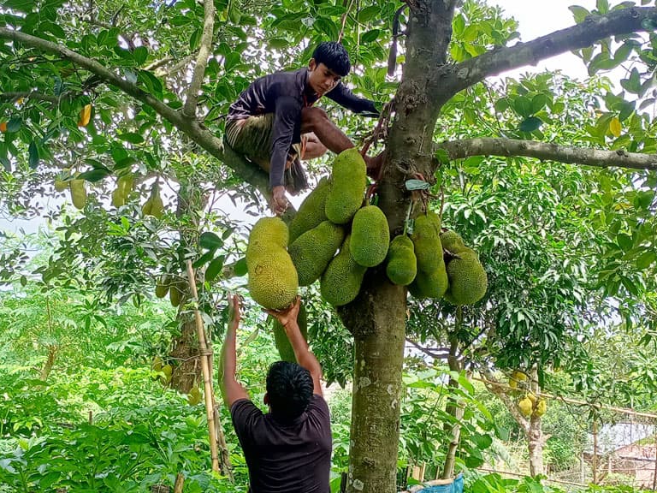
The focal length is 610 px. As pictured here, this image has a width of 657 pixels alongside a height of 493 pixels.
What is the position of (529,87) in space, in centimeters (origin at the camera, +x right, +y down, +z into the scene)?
(65, -52, 201)

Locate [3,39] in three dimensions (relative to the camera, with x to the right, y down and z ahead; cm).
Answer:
(-86, -54, 159)

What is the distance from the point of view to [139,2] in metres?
2.95

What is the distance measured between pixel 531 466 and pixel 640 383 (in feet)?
5.21

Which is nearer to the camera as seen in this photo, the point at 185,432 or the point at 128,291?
the point at 185,432

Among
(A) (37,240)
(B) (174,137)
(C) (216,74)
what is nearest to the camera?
(C) (216,74)

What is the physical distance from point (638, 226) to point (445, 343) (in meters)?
3.06

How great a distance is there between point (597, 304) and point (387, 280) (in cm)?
392

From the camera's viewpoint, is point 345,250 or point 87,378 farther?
point 87,378

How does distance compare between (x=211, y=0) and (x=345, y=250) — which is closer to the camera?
(x=345, y=250)

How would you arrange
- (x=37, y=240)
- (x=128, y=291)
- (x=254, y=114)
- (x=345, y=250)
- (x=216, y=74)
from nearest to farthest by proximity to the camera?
(x=345, y=250) → (x=254, y=114) → (x=216, y=74) → (x=128, y=291) → (x=37, y=240)

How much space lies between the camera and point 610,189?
7.59 ft

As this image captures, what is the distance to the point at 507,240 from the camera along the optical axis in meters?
3.99

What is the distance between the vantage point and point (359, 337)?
1419 mm

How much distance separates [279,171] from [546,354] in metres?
3.17

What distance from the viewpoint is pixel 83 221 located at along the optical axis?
3.40 m

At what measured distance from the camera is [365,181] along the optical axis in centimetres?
153

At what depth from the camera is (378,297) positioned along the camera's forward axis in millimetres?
1445

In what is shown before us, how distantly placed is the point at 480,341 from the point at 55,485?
12.4 ft

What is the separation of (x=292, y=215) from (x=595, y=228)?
1.94 metres

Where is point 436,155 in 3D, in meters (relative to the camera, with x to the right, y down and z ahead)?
(0.27, -0.23, 1.52)

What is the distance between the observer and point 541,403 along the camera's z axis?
5.45 m

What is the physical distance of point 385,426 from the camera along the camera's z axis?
135 cm
